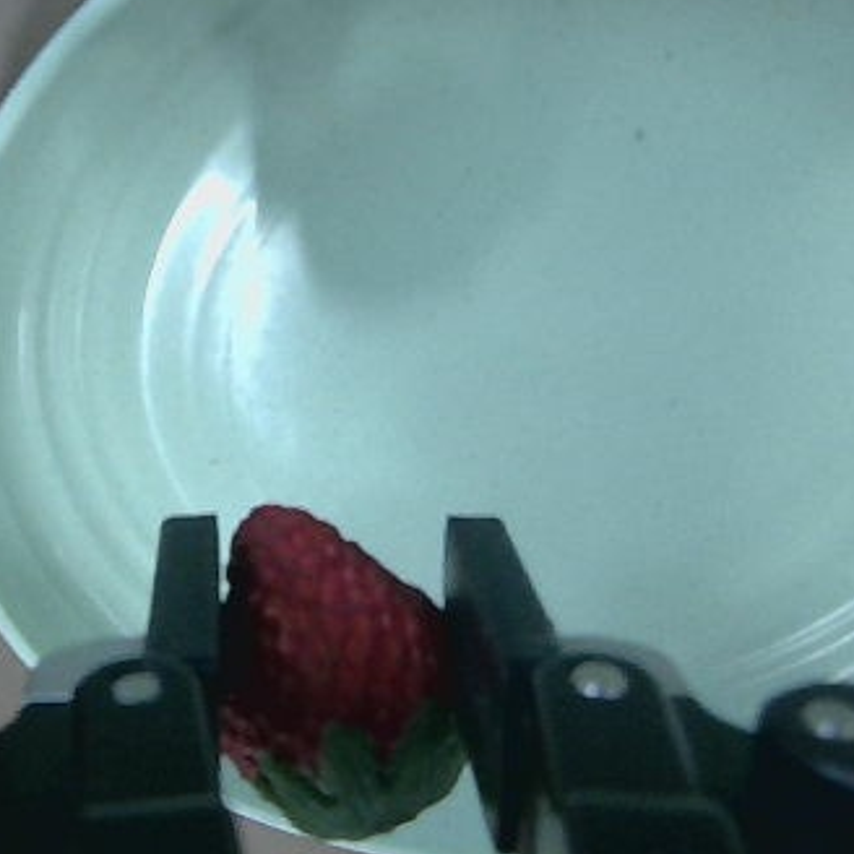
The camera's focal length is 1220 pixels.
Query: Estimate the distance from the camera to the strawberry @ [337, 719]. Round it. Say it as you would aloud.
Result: Fourteen centimetres.
